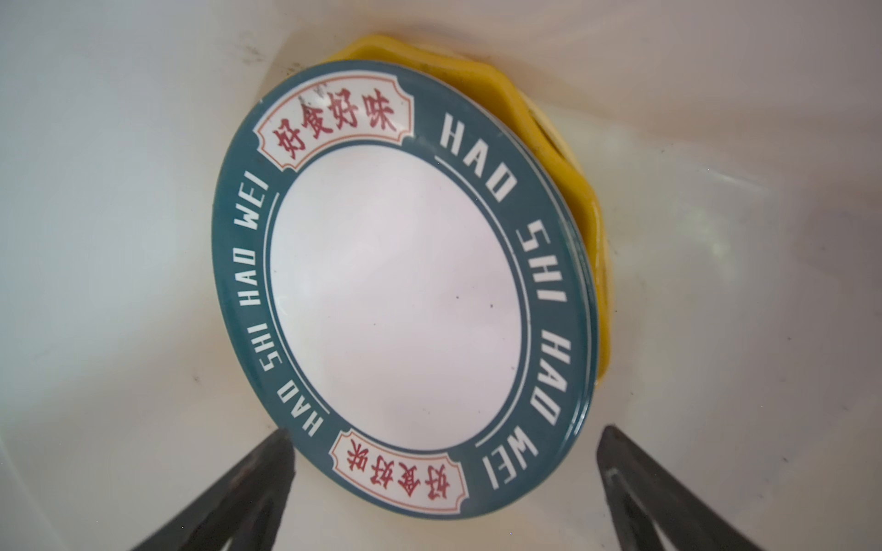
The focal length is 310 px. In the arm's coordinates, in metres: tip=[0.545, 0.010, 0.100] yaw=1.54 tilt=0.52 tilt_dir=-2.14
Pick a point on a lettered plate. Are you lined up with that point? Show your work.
Lettered plate: at (396, 295)
Spot straight below the gripper: (480, 381)
Offset right in the image ~ -0.040 m
Offset up in the image ~ 0.029 m
Image right, in the arm's axes = (cos(yaw), sin(yaw)) = (cos(1.54), sin(1.54)) = (0.031, 1.000)
Image up, in the arm's axes = (-sin(yaw), cos(yaw)) = (-1.000, 0.031)
Move = offset right * image right + offset up * image up = -0.040 * (0.031, 1.000) + 0.029 * (-1.000, 0.031) = (-0.030, -0.039) m
New position = tip + move = (0.545, 0.010) + (-0.030, -0.039) = (0.515, -0.029) m
Length of the move = sqrt((-0.030)**2 + (-0.039)**2) = 0.049 m
Lined up (within 0.02 m)? 0.049 >= 0.02, so no
